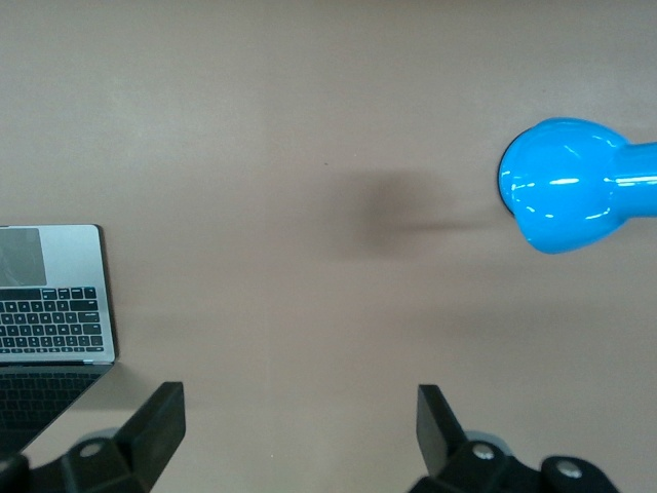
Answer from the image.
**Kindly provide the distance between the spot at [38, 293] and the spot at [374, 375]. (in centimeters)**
51.4

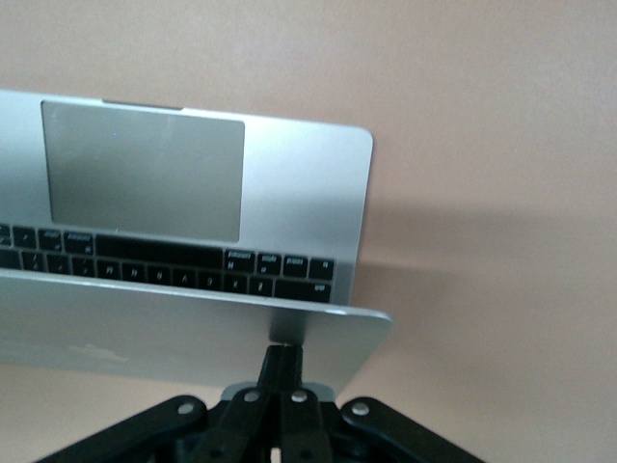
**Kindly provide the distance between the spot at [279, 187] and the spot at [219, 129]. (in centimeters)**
5.4

